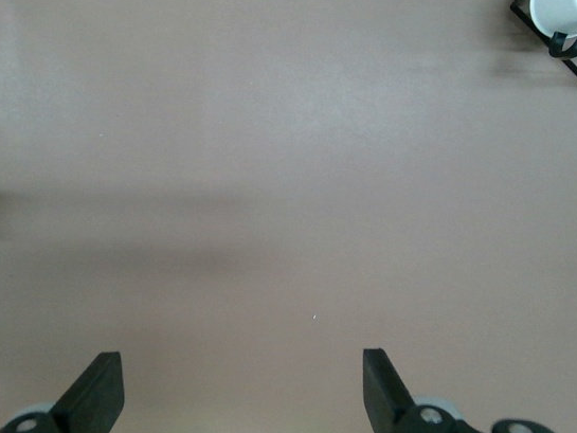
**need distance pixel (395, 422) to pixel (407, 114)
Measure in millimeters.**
562

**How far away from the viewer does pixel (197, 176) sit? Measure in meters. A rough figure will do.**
0.62

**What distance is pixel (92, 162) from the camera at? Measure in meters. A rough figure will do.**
0.62

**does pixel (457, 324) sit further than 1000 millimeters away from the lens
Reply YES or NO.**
NO

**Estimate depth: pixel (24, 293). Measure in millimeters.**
653

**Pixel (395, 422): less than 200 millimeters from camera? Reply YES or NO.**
YES

